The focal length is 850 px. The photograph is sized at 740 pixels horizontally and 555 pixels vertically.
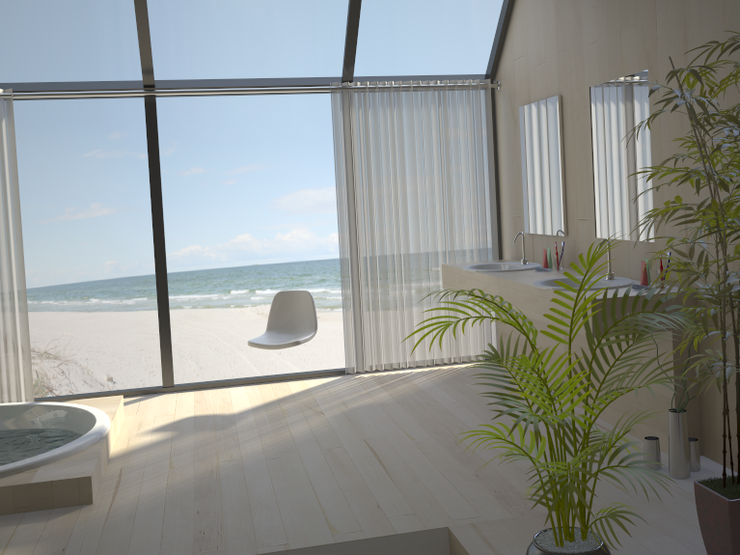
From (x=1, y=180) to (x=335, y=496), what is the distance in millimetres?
3340

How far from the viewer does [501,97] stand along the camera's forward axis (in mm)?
6190

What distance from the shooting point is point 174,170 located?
1588cm

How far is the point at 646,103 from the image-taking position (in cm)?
420

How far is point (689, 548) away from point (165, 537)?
1.96m

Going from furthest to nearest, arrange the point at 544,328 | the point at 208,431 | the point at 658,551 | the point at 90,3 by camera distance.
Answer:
the point at 90,3, the point at 544,328, the point at 208,431, the point at 658,551

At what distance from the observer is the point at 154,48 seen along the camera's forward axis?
15.6 metres

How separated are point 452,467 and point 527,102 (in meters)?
2.75

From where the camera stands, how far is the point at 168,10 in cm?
1561

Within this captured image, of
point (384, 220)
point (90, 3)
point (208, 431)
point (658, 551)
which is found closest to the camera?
point (658, 551)

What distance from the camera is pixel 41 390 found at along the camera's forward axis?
50.3 ft

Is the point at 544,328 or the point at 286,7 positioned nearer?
the point at 544,328

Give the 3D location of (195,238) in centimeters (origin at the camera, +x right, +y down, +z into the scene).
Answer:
(-325, -73, 1606)

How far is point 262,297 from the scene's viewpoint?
1635 centimetres

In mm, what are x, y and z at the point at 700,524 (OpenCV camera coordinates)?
(1116, 832, 2885)

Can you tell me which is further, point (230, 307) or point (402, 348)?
point (230, 307)

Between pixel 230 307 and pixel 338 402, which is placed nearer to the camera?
pixel 338 402

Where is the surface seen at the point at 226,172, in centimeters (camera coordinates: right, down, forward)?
(-269, -198, 1606)

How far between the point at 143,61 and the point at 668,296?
4158 millimetres

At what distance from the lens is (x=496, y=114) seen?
632cm

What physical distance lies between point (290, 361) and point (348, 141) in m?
10.9

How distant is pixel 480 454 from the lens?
166 inches

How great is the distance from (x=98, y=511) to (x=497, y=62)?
4095mm
